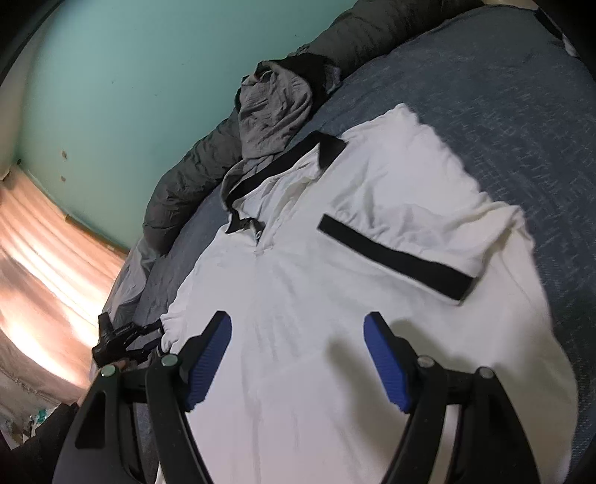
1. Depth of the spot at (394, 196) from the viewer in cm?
17.6cm.
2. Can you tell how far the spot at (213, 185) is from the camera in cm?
82.4cm.
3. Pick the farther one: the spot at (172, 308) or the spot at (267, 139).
The spot at (267, 139).
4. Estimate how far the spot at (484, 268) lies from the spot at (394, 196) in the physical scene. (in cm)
10.0cm.
